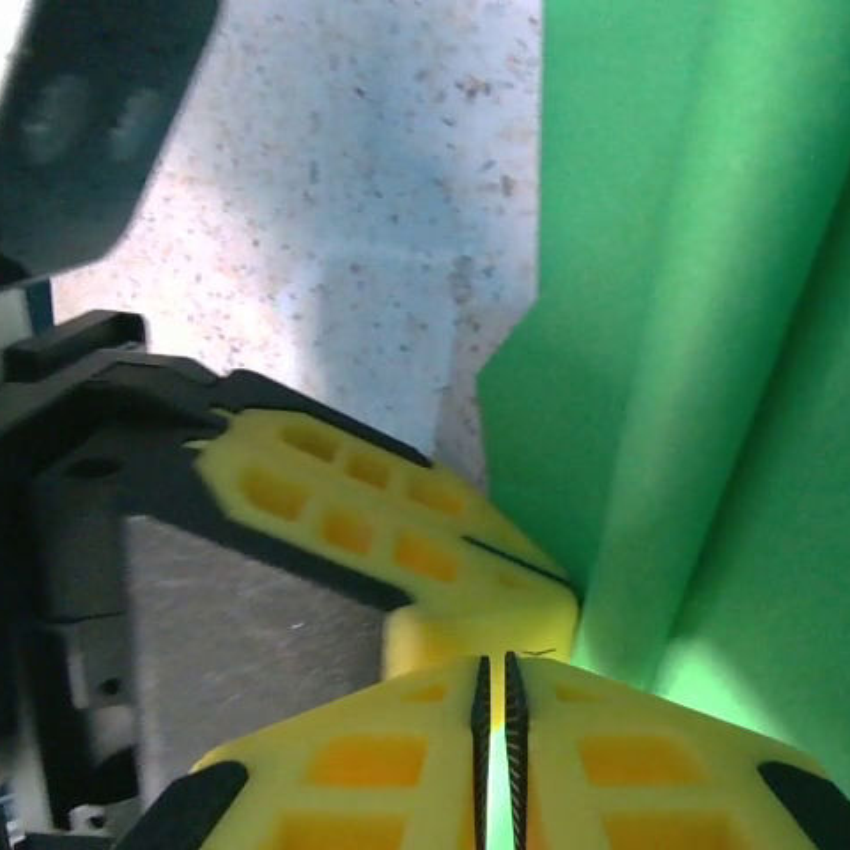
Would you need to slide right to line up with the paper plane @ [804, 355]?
Yes.

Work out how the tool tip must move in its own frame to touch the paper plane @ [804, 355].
3.6 cm right, 4.4 cm up, 1.0 cm forward.

